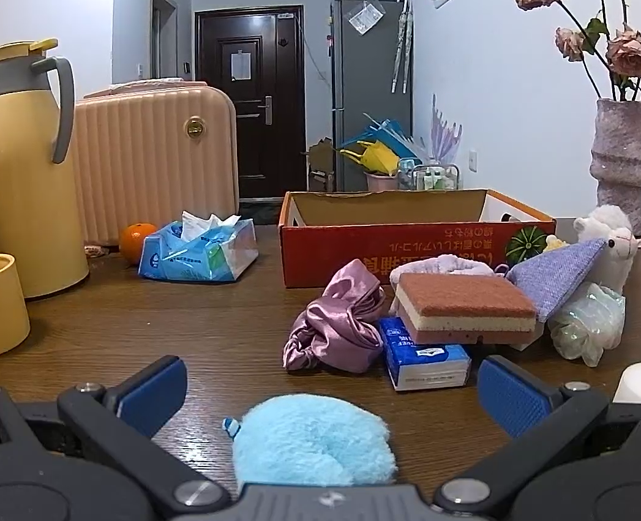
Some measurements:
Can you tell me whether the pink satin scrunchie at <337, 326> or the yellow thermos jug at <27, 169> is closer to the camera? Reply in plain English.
Pretty sure it's the pink satin scrunchie.

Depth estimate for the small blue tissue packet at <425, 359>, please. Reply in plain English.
Roughly 12.2 inches.

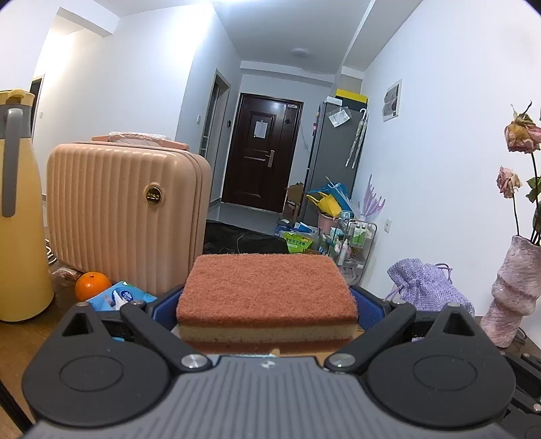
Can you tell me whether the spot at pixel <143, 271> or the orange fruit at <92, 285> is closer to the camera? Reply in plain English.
Pretty sure it's the orange fruit at <92, 285>.

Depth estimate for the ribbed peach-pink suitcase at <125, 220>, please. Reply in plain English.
Roughly 12.9 inches.

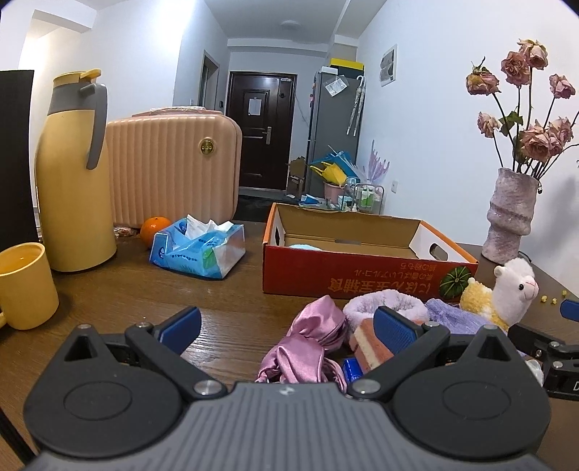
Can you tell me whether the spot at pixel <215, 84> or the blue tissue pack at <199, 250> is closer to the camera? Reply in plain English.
Pretty sure it's the blue tissue pack at <199, 250>.

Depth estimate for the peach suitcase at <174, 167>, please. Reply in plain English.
Roughly 18.0 inches.

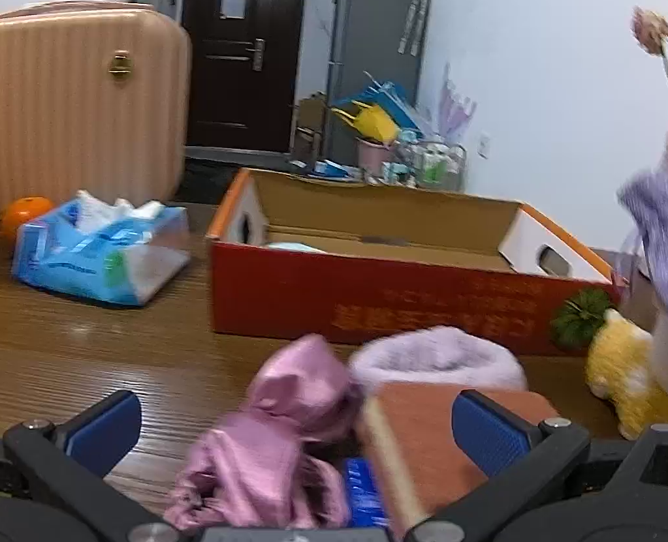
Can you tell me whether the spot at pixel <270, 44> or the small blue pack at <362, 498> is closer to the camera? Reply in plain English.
Pretty sure it's the small blue pack at <362, 498>.

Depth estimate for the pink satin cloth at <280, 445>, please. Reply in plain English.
Roughly 7.3 inches.

